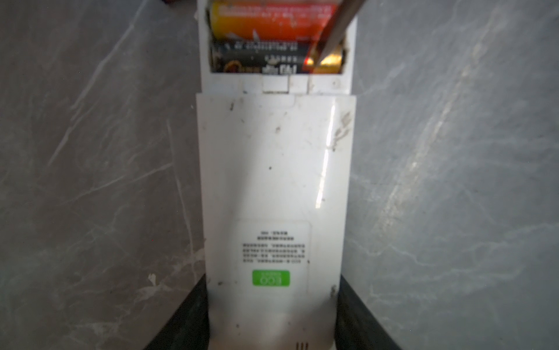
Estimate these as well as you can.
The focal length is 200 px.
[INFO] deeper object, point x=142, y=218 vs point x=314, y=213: point x=142, y=218
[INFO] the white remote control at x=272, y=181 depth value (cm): 7
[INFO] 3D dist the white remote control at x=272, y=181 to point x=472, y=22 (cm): 9
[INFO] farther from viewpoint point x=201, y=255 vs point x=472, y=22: point x=201, y=255
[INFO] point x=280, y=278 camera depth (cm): 7
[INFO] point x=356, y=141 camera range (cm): 8
